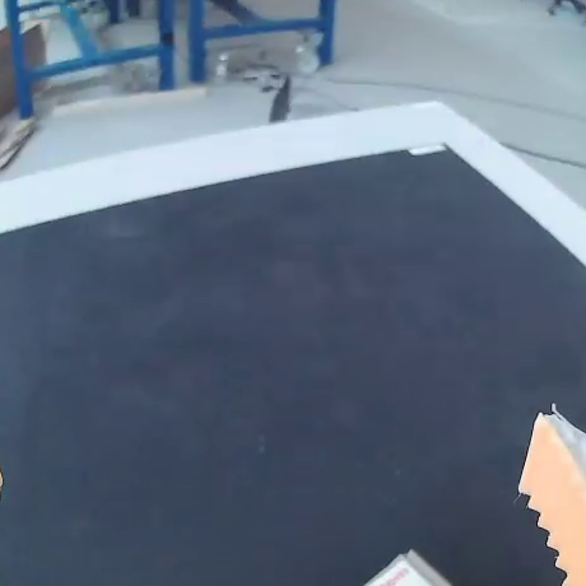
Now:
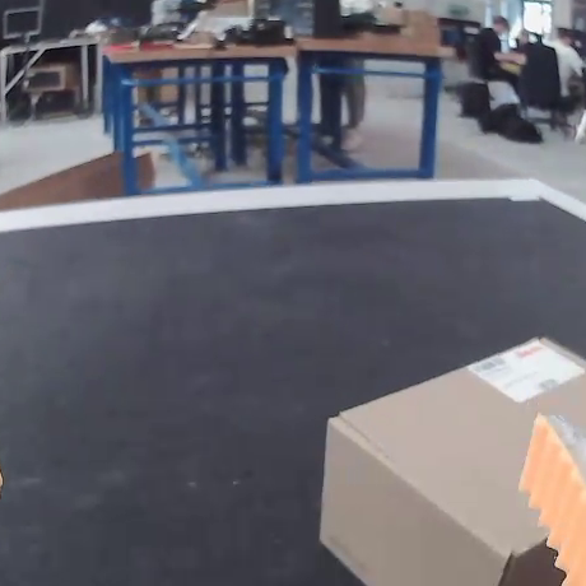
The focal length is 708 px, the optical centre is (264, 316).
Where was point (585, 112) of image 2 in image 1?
out of view
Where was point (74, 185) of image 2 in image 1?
out of view
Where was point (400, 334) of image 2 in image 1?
[275, 424]
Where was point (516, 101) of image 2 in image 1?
out of view
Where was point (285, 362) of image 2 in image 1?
[158, 482]
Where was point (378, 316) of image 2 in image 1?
[253, 394]
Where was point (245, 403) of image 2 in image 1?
[122, 550]
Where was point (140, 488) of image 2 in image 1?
out of view
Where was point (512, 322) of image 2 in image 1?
[397, 390]
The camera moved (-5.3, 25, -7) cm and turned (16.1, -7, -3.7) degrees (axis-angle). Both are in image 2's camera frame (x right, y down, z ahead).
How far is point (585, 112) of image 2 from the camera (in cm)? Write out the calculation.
In image 1: out of view, so can't triangulate
Depth by eye ≈ 541.2 cm
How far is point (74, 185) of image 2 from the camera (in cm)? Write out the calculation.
In image 1: out of view, so can't triangulate
Depth by eye ≈ 294.6 cm
